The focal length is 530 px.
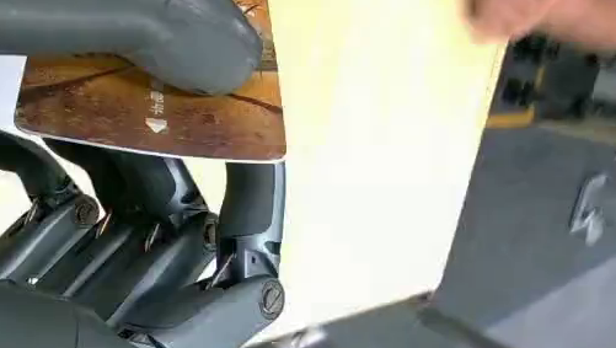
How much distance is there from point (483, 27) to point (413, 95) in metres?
0.10

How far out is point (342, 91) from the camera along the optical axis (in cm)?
41.2

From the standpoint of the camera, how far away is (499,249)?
7.972ft

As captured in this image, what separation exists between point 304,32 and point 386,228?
0.22 meters

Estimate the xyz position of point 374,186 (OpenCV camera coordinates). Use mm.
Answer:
(56, 11, 476)

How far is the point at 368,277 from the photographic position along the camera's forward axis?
20.18 inches

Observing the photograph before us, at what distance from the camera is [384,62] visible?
1.430 ft

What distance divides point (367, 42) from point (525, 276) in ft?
8.56

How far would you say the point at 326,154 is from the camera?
419 mm

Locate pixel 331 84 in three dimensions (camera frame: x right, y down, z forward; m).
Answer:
(0.016, -0.066, 0.400)

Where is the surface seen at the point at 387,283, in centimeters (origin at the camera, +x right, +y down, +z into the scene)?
(7.8, 11.0, 54.1)

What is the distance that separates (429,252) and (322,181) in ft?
0.68

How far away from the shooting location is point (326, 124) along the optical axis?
40.9 centimetres

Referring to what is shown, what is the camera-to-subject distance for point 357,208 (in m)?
0.47

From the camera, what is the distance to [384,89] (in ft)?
1.46

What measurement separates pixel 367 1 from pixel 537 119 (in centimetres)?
201.0

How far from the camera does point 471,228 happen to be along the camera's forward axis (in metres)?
2.18

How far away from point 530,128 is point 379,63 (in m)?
2.02
